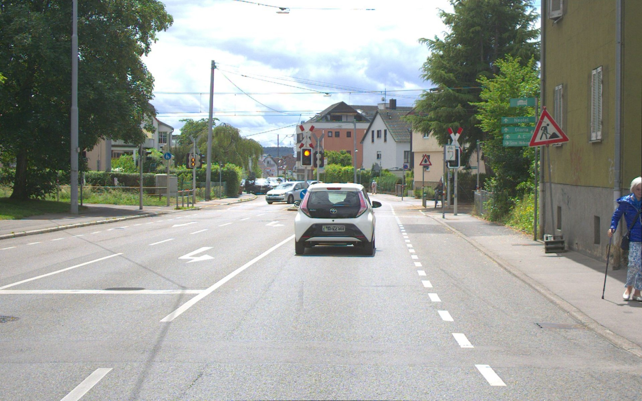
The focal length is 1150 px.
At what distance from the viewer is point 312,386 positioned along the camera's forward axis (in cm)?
850

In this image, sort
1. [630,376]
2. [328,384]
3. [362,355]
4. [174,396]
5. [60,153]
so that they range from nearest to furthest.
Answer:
1. [174,396]
2. [328,384]
3. [630,376]
4. [362,355]
5. [60,153]

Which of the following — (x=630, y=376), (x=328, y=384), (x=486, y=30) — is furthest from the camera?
(x=486, y=30)

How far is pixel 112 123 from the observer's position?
1905 inches

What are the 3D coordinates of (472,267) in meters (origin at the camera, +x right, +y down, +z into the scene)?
(2.78, 1.28, 20.68)

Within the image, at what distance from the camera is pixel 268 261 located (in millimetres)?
21328

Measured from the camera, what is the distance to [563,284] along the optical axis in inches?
673

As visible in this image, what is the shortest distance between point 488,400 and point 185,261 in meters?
13.8

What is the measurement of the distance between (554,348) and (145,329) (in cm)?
405

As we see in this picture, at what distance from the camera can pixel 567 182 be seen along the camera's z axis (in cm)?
2551

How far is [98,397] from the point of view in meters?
8.09

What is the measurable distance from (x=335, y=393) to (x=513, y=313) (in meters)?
5.82

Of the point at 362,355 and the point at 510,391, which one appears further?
the point at 362,355

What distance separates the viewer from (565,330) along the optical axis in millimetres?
12181

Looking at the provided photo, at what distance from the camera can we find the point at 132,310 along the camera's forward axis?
44.4 ft

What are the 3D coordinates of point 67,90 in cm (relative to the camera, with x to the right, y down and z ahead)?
(-1099, -460, 5003)

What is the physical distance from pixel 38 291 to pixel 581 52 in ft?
43.1

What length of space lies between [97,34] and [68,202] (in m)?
9.11

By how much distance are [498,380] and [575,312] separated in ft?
16.8

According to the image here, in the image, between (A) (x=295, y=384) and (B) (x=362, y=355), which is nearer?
(A) (x=295, y=384)

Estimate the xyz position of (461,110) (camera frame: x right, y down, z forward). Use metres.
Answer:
(8.21, -4.90, 65.89)

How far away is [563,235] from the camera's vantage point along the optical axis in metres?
26.1

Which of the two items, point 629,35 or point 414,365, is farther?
point 629,35
